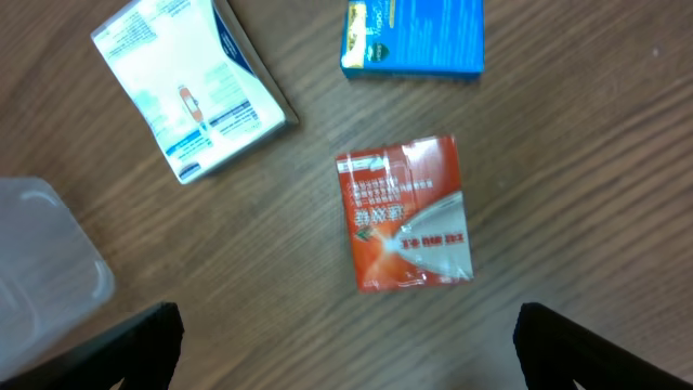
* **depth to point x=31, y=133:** 27.6 centimetres
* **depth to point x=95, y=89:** 26.4 centimetres
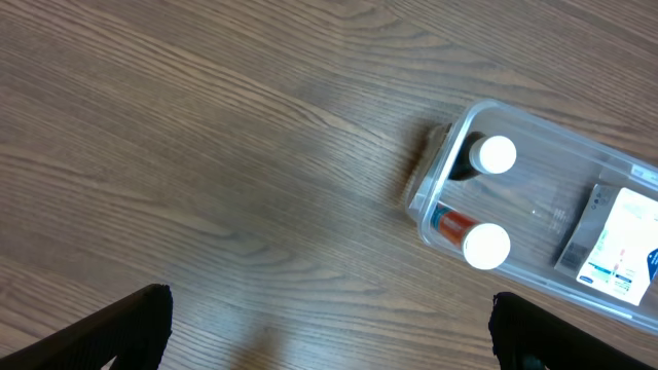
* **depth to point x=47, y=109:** 34.8 centimetres
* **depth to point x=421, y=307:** 38.9 centimetres
